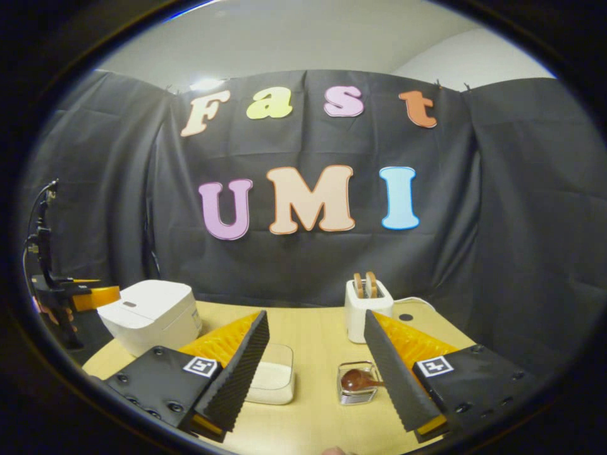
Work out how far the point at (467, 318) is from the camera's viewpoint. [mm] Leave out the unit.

680

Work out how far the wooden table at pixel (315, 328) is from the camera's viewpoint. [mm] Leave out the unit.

578

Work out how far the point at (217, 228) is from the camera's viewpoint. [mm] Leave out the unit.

804

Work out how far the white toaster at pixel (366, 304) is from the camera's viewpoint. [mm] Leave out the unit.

463

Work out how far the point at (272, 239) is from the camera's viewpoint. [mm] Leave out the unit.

788

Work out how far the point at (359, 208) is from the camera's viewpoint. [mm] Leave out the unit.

750

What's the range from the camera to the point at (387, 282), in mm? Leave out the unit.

755

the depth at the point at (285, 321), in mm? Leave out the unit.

626

